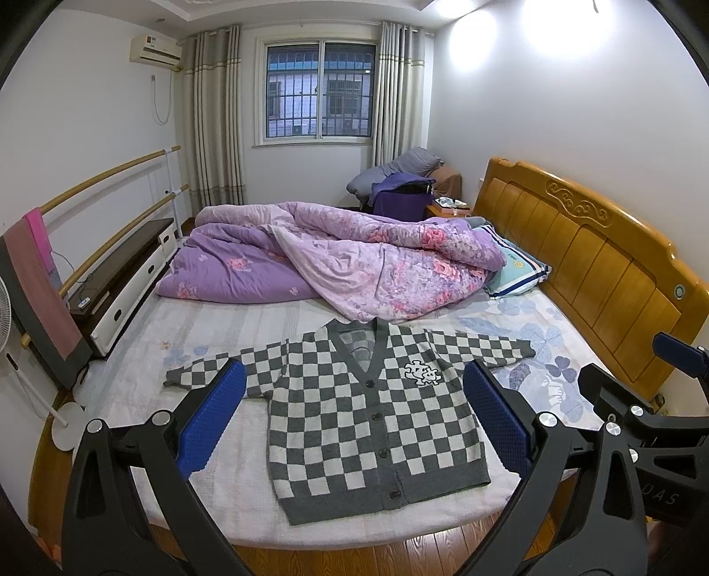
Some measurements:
The camera is separated from the bed at column 146, row 399 by 0.6m.
The distance between the lens and the striped pillow at column 519, row 270 is 1.2m.
The depth of the crumpled purple floral quilt at column 337, row 253 is 1.2m.
Seen from the camera, the spot at pixel column 398, row 153 lies at a depth of 3.0m.
Along the viewing axis, the spot at pixel column 448, row 145 lies beyond the cabinet at column 129, row 270 by 1.0m.
The distance between the camera and the spot at pixel column 472, row 430 comes out to 0.6m.
By my estimate, the spot at pixel column 310, row 428 is 0.6m from the camera.
